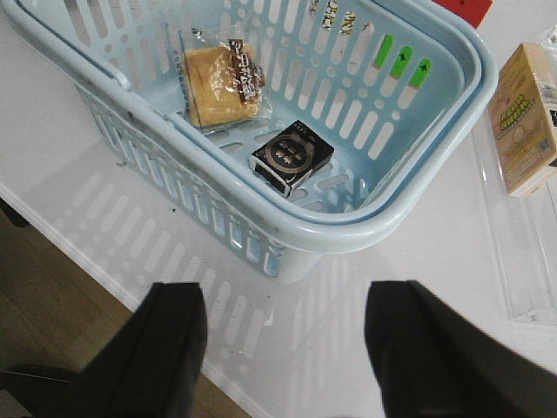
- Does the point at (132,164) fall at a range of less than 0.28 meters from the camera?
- No.
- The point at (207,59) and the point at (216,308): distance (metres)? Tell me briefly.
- Straight-line distance, the point at (207,59) to the point at (216,308): 0.238 meters.
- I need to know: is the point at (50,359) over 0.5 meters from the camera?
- Yes.
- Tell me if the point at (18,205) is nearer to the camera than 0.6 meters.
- Yes.
